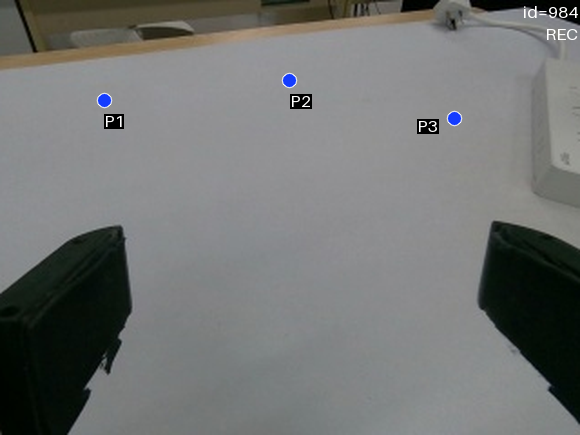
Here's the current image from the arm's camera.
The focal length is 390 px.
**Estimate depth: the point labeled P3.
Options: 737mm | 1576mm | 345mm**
345mm

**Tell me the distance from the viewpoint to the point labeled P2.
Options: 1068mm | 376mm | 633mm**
376mm

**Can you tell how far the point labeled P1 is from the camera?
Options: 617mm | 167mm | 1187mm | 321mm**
321mm

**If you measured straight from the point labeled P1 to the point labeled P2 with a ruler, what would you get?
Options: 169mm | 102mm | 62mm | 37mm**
169mm

